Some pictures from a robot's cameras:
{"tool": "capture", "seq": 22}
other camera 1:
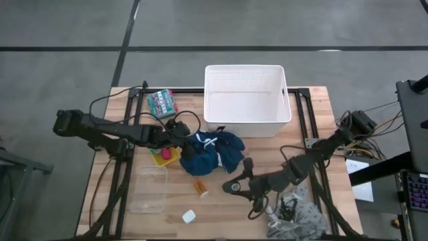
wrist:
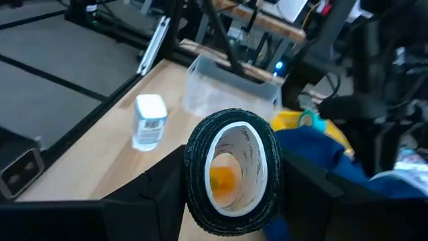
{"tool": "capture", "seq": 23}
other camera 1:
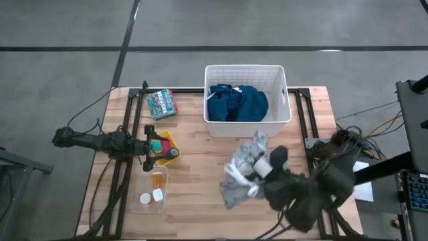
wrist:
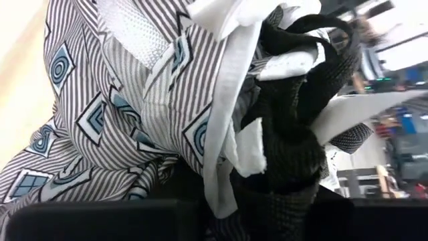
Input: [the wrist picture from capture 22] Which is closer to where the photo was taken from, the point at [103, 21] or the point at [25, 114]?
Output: the point at [103, 21]
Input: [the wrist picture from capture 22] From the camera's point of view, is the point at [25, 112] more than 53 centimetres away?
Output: yes
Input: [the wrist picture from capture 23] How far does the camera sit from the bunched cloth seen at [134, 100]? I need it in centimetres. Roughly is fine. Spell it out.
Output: ten centimetres
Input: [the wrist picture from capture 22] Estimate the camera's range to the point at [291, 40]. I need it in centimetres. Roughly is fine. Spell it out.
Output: one hundred forty-four centimetres
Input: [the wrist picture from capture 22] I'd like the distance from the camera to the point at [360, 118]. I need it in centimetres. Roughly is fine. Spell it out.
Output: twenty-four centimetres
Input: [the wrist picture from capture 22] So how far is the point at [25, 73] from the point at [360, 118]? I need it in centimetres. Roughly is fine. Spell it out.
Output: one hundred ninety-two centimetres
